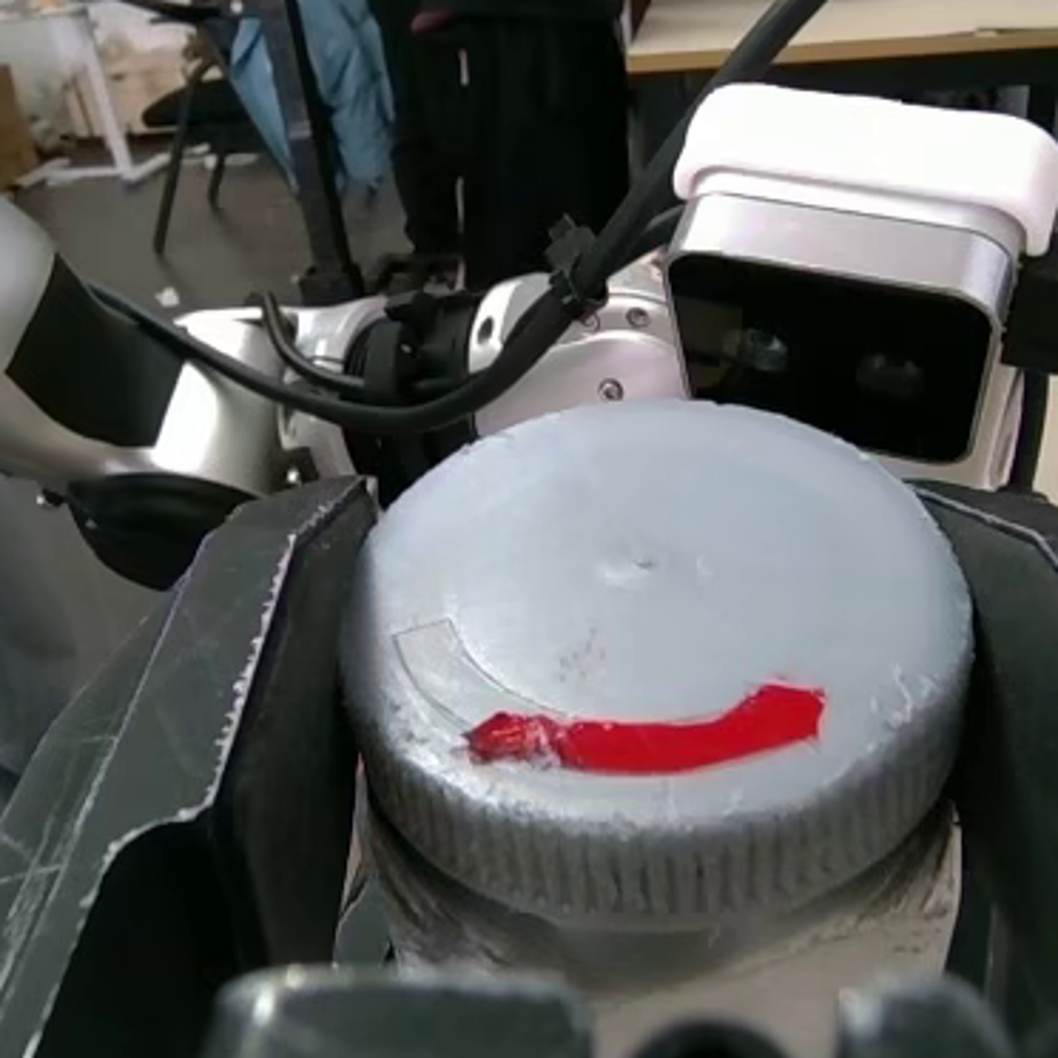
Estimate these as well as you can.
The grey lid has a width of 4.3 cm.
